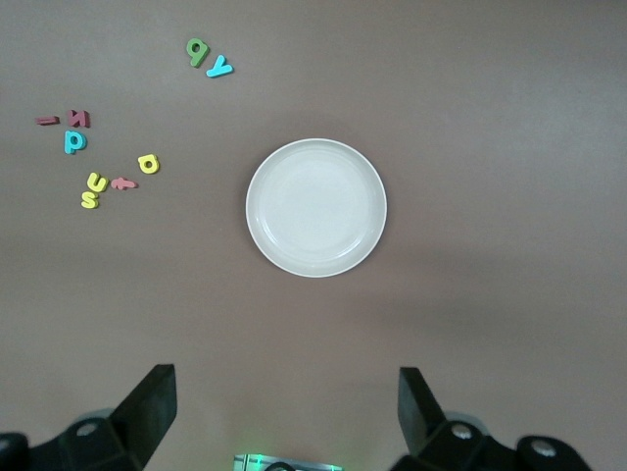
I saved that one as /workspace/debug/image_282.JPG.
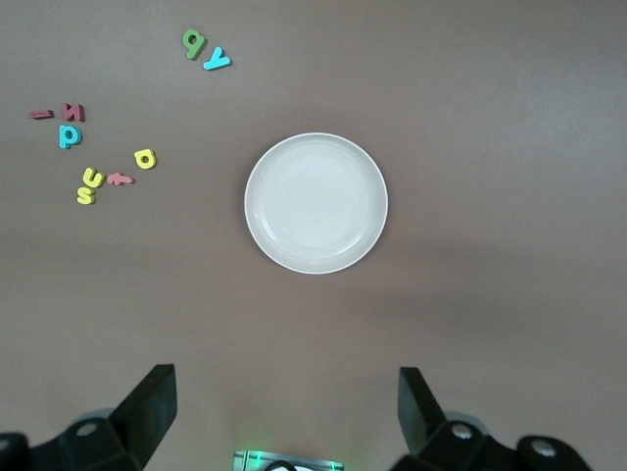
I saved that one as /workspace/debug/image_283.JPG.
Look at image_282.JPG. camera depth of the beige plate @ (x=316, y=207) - 0.55 m
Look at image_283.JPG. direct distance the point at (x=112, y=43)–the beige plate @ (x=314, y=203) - 0.34 m
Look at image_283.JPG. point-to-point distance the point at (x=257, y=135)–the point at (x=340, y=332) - 0.32 m
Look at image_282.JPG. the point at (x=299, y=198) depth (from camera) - 0.55 m
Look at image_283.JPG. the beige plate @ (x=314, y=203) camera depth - 0.54 m
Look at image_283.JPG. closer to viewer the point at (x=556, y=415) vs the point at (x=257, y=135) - The point at (x=257, y=135)
